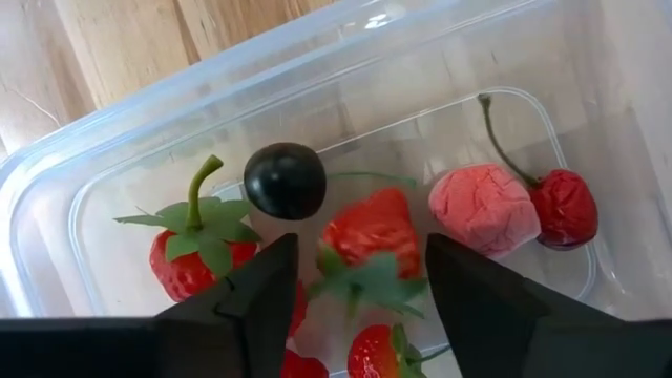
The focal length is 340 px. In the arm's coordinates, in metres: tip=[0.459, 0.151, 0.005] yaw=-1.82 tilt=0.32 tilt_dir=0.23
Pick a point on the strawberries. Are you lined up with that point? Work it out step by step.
Strawberries: at (370, 233)
Spot straight below the gripper: (369, 251)
Offset right in the picture ~ 0.001 m
Offset up in the picture ~ 0.008 m
Picture right, in the arm's axes = (cos(yaw), sin(yaw)) = (cos(-1.82), sin(-1.82)) = (-0.247, -0.969)
Picture up, in the arm's axes = (-sin(yaw), cos(yaw)) = (0.969, -0.247)
Move = offset right * picture right + offset up * picture up = 0.001 * (-0.247, -0.969) + 0.008 * (0.969, -0.247) = (0.008, -0.003) m
Goal = tip + move = (0.459, 0.151) + (0.008, -0.003) = (0.467, 0.148) m
Length of the move = sqrt(0.008**2 + (-0.003)**2) = 0.009 m
Lined up (within 0.02 m)? 0.009 < 0.02, so yes
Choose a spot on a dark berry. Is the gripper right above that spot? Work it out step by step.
Dark berry: at (285, 181)
Spot straight below the gripper: (369, 251)
Offset right in the picture ~ -0.023 m
Offset up in the picture ~ 0.023 m
Picture right, in the arm's axes = (cos(yaw), sin(yaw)) = (cos(-1.82), sin(-1.82)) = (-0.247, -0.969)
Picture up, in the arm's axes = (-sin(yaw), cos(yaw)) = (0.969, -0.247)
Move = offset right * picture right + offset up * picture up = -0.023 * (-0.247, -0.969) + 0.023 * (0.969, -0.247) = (0.028, 0.017) m
Goal = tip + move = (0.459, 0.151) + (0.028, 0.017) = (0.487, 0.168) m
Length of the move = sqrt(0.028**2 + 0.017**2) = 0.033 m
Lined up (within 0.02 m)? 0.033 >= 0.02, so no
